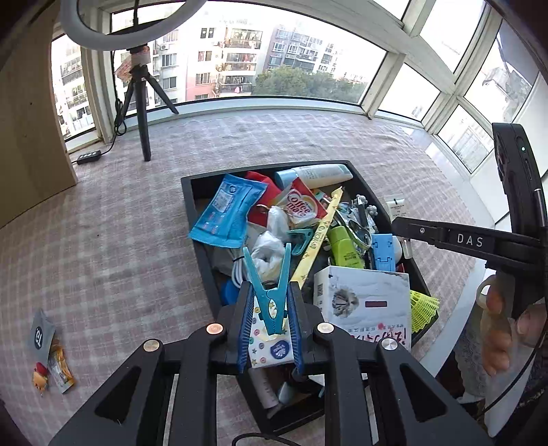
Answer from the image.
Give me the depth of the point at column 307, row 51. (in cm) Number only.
45.3
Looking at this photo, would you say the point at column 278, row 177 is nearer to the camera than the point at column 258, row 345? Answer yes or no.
no
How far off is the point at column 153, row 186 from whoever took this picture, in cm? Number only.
32.4
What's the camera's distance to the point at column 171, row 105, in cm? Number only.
37.3
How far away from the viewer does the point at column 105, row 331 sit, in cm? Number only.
19.4
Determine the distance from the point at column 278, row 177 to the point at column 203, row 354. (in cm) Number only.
29.9
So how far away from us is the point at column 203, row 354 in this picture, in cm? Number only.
6.3
